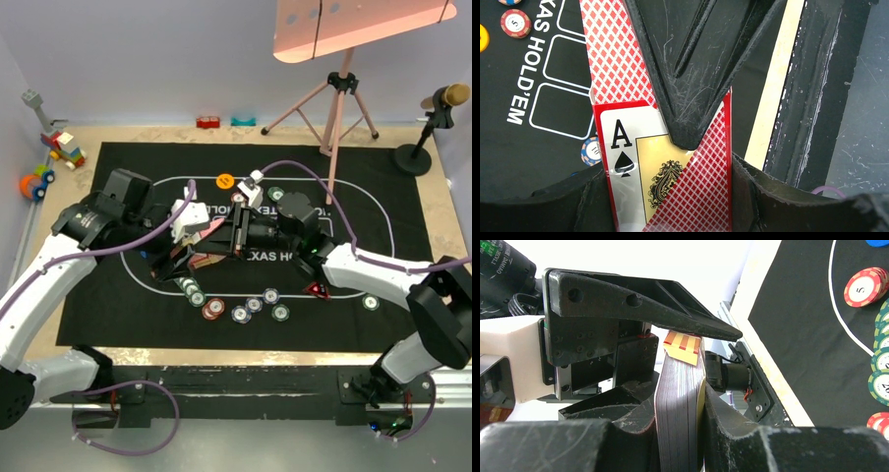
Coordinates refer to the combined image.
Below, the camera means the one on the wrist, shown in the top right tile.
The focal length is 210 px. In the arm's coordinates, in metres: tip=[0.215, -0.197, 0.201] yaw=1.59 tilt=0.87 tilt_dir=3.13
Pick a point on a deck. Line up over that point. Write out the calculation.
Deck: at (639, 160)
Where the gripper would land: (676, 151)
Offset right in the picture ≈ -0.017 m
Offset up in the picture ≈ 0.003 m
Picture right, in the arm's axes = (cos(yaw), sin(yaw)) = (cos(1.59), sin(1.59)) = (-0.019, 1.000)
Picture up, in the arm's axes = (-sin(yaw), cos(yaw)) = (-1.000, -0.019)
Move = offset right × picture right + offset up × picture up = -0.017 × (-0.019, 1.000) + 0.003 × (-1.000, -0.019) = (-0.003, -0.017) m
Goal = tip + move = (0.215, -0.197) + (-0.003, -0.017) = (0.212, -0.214) m
Distance to move = √((-0.003)² + (-0.017)²) = 0.017 m
Lined up to begin with (within 0.02 m)? 0.017 < 0.02, so yes
